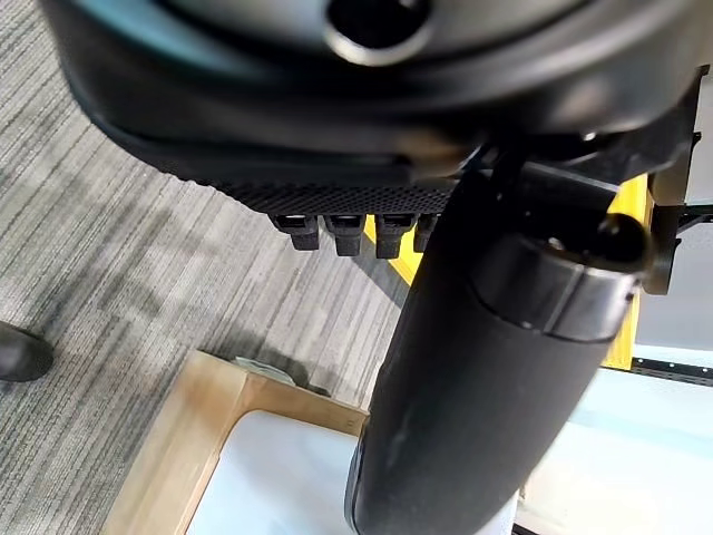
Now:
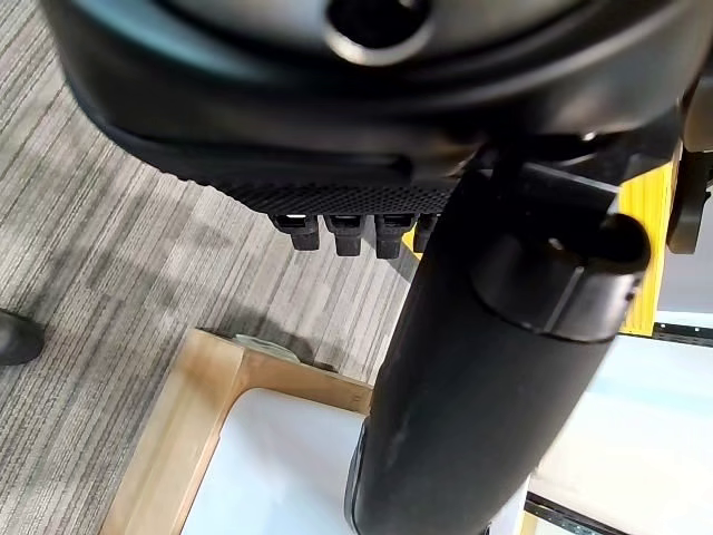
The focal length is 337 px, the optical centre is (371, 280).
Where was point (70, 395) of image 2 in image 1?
[73, 412]
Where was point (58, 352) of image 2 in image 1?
[65, 370]
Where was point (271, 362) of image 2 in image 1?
[271, 385]
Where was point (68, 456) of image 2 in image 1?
[65, 474]
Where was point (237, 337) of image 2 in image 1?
[237, 359]
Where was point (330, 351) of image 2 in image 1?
[324, 375]
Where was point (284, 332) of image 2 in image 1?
[281, 356]
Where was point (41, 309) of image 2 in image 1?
[53, 328]
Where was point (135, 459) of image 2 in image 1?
[130, 479]
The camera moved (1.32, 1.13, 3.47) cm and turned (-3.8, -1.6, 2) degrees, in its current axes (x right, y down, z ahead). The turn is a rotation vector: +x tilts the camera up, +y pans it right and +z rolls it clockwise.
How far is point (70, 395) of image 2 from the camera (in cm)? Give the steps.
Match in image 1: (73, 412)
Lens distortion: small
Without the rotation = (73, 412) rotated by (3.8, 1.6, -2) degrees = (100, 394)
Disparity in x = 100 − 70 = 30 px
Pixels from centre = 100 − 371 = -271 px
Depth = (focal length × move right − pixels from centre × move ahead) / disparity = (337 × 1.32 − (-271) × 3.47) / 30 = (444.84 − (-940.37)) / 30 = 1385.21 / 30 = 46.2 cm
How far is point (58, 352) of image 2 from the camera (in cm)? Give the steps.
Match in image 1: (65, 370)
Lens distortion: small
Without the rotation = (65, 370) rotated by (3.8, 1.6, -2) degrees = (89, 355)
Disparity in x = 89 − 58 = 31 px
Pixels from centre = 89 − 371 = -282 px
Depth = (focal length × move right − pixels from centre × move ahead) / disparity = (337 × 1.32 − (-282) × 3.47) / 31 = (444.84 − (-978.54)) / 31 = 1423.38 / 31 = 45.9 cm
